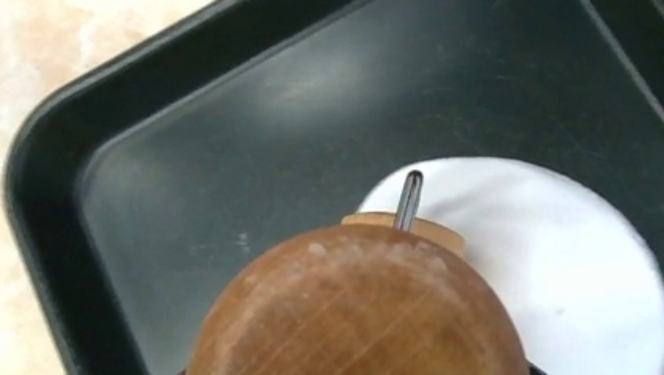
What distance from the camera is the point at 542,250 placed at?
0.733ft

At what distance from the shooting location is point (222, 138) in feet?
0.886

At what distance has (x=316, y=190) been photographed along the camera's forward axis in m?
0.257

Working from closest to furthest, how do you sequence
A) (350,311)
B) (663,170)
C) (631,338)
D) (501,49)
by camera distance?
(350,311) < (631,338) < (663,170) < (501,49)

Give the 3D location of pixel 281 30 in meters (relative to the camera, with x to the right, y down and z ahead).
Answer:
(-0.019, -0.062, 0.272)

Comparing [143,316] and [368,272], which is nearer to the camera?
[368,272]

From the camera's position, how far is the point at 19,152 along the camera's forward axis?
0.885 ft

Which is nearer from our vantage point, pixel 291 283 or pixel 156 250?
pixel 291 283

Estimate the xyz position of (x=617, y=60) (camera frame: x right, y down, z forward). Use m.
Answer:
(0.106, -0.047, 0.245)

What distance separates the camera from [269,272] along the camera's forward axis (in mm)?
75

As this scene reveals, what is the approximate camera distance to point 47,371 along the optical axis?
0.863 feet

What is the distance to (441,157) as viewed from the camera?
25.0 cm

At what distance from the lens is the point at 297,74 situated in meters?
0.270

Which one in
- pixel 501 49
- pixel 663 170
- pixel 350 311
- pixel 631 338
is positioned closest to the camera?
pixel 350 311

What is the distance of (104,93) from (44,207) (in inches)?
1.98

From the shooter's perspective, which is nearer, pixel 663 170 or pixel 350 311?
pixel 350 311

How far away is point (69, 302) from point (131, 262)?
25mm

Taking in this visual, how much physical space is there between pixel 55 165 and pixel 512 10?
0.189m

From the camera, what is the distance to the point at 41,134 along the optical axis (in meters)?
0.270

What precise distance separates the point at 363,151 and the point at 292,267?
18.4 centimetres

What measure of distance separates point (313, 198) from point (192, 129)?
57mm

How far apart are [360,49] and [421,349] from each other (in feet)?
0.689

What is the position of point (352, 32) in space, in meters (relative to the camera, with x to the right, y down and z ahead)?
(0.009, -0.061, 0.269)
